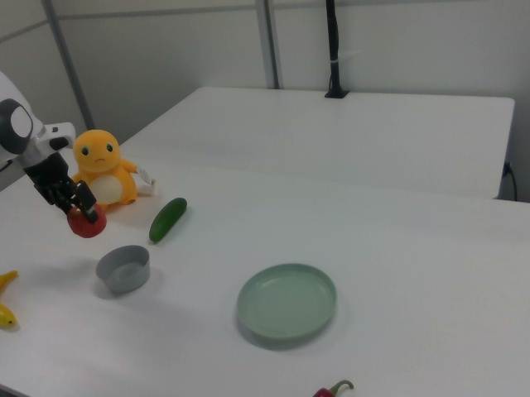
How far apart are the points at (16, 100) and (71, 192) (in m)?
0.213
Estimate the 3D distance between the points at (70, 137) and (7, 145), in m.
0.145
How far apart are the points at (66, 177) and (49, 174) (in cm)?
3.6
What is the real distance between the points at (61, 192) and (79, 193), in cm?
4.7
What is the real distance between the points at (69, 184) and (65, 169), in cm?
3.1
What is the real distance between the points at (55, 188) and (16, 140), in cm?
20.8
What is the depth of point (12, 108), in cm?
86.1
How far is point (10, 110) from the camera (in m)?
0.858
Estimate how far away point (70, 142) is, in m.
0.977
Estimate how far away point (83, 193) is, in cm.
102.7
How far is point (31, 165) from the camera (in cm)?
98.2
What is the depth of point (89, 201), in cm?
104.6
